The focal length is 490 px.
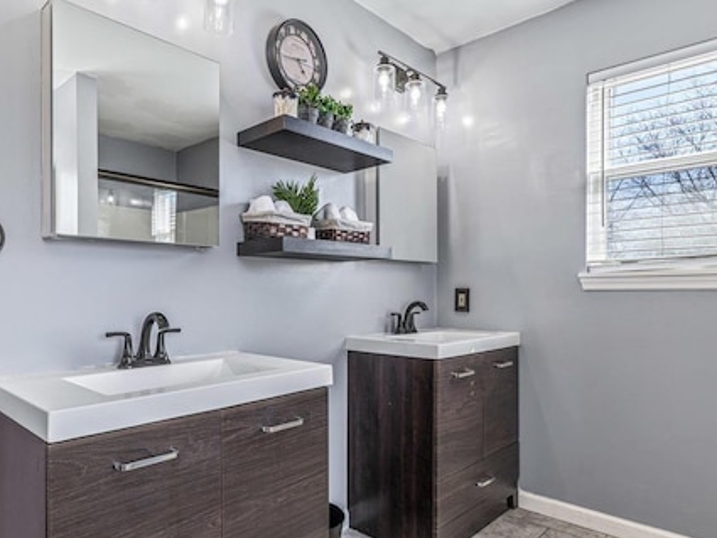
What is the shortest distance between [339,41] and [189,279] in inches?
58.2

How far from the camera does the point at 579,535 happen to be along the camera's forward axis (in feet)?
7.92

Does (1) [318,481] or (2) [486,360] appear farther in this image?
(2) [486,360]

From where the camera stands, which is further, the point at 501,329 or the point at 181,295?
the point at 501,329

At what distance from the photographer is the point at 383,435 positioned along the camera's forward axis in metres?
2.25

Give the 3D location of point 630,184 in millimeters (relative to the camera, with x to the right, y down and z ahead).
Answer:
(1317, -406, 2557)

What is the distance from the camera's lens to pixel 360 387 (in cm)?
236

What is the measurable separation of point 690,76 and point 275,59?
1.89 metres

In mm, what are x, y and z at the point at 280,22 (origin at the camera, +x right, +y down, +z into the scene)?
(-351, -1080, 2181)

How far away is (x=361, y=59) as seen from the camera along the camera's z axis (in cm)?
262

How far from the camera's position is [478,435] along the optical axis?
7.78 feet

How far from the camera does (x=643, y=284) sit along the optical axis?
241 cm

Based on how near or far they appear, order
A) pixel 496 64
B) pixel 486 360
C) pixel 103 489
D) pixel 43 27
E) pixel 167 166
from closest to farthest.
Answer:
pixel 103 489, pixel 43 27, pixel 167 166, pixel 486 360, pixel 496 64

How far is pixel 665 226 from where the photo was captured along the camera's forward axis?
8.01ft

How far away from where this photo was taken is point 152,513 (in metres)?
1.07

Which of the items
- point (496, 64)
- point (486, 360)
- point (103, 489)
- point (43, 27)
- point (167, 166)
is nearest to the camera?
point (103, 489)

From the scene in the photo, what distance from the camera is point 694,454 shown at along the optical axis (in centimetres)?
229

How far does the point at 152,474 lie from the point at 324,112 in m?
1.54

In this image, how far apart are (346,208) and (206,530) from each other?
153cm

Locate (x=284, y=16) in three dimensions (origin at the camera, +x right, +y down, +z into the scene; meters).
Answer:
(-0.34, -1.12, 2.21)

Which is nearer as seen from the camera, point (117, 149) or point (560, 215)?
point (117, 149)

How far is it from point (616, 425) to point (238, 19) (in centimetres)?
254

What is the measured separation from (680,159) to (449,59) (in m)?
1.42
